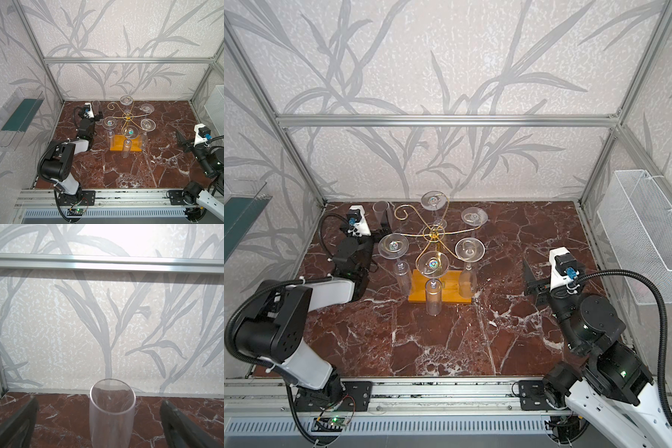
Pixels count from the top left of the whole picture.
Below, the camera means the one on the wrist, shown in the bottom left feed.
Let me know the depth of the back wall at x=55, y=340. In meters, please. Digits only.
0.405

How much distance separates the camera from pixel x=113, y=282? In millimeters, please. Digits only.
373

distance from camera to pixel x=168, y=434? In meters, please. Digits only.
0.088

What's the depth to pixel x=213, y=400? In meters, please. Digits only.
0.460

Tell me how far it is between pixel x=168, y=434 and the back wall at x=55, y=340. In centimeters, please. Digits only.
39.4

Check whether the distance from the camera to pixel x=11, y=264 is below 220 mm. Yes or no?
No

